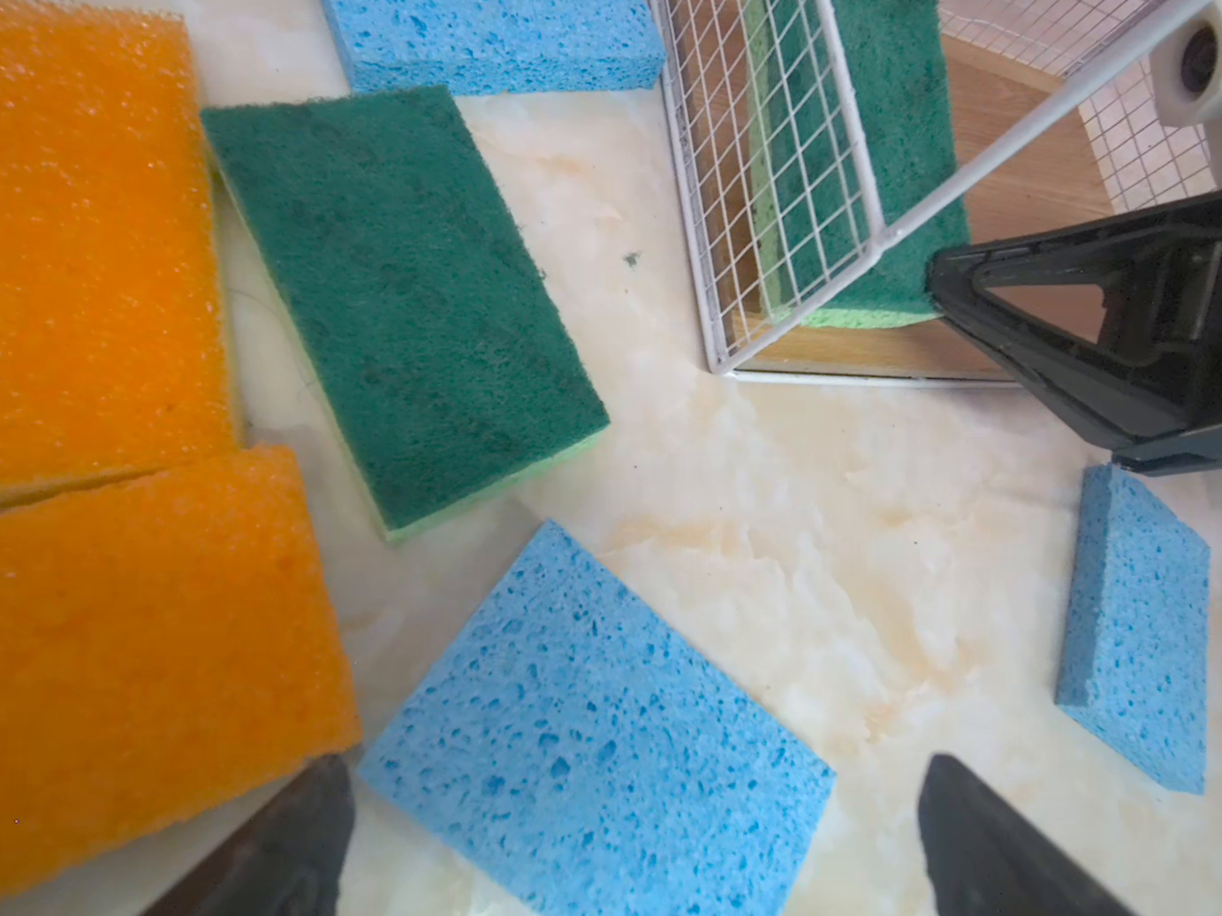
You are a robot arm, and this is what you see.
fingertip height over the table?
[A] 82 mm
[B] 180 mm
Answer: A
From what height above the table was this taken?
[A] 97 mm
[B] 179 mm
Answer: B
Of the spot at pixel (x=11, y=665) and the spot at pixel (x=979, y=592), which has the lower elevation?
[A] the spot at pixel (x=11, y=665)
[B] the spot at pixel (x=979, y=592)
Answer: B
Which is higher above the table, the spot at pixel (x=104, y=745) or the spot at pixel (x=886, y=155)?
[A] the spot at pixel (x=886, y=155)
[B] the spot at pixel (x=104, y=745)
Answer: A
